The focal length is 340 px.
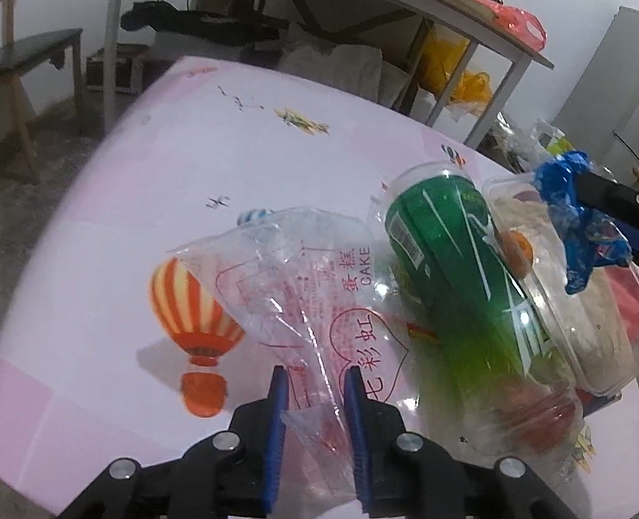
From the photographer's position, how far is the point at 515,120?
1786 mm

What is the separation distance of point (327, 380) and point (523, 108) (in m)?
2.31

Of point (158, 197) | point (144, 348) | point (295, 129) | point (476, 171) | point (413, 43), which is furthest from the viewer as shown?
point (413, 43)

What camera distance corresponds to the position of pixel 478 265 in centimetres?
16.1

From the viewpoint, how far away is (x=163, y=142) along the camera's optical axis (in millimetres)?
264

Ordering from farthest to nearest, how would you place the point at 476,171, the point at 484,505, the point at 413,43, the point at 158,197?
the point at 413,43 > the point at 476,171 > the point at 158,197 > the point at 484,505

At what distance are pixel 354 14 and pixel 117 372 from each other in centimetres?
176.0

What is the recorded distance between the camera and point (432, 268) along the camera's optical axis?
7.11 inches

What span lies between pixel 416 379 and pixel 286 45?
1196mm

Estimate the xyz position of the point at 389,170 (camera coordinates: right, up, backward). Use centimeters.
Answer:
(7.4, 9.6, -34.5)

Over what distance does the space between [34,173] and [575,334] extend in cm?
132.9

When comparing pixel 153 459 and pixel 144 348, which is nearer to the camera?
pixel 153 459

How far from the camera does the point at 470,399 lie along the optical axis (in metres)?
0.15

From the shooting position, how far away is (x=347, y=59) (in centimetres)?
114.3

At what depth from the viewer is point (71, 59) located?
800 mm

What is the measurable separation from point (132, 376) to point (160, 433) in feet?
0.10

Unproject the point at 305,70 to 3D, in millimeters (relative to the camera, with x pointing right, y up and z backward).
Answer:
(-45, 663, -1048)

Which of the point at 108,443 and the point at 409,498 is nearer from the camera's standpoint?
the point at 409,498

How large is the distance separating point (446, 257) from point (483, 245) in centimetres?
2.2

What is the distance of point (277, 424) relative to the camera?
0.08 metres

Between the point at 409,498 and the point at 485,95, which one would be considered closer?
the point at 409,498

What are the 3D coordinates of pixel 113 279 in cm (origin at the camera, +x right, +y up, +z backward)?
(-11.3, -0.8, -16.1)

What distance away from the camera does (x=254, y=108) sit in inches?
14.01
